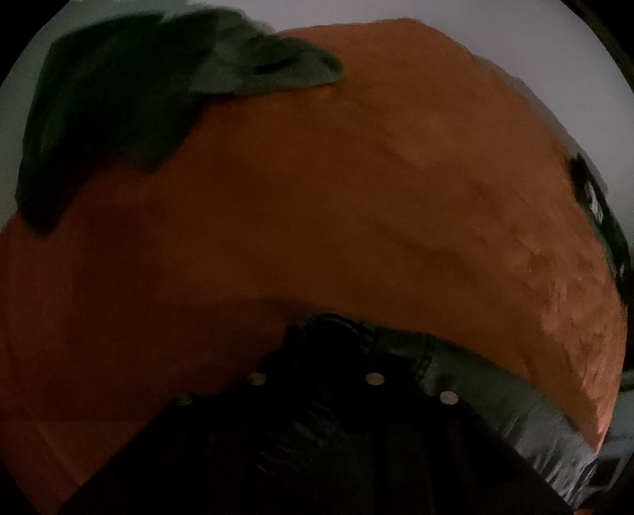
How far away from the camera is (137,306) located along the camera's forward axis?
15.4 centimetres

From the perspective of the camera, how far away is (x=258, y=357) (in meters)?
0.166

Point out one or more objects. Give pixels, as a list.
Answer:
- orange bed [317,218]

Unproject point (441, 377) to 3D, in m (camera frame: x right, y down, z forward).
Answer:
(0.093, 0.082, 0.149)

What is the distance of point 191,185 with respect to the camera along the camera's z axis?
19.6cm

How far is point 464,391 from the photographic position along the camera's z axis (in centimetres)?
14.8

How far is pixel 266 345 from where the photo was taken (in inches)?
6.65

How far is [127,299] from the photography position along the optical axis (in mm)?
153

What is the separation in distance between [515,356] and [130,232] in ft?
1.349

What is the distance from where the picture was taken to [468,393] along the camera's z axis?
0.149 m

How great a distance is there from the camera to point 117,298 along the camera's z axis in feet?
0.495

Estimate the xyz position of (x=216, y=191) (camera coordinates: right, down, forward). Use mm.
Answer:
(-88, -67, 198)
